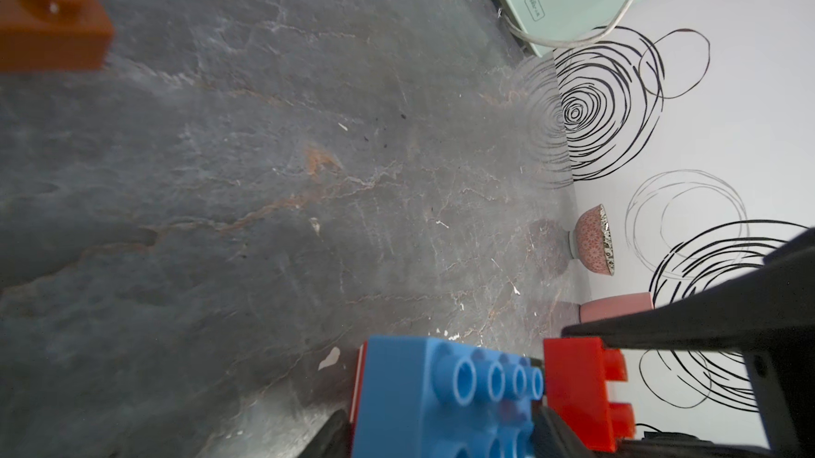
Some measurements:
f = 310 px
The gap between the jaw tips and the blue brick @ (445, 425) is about 2.9 centimeters.
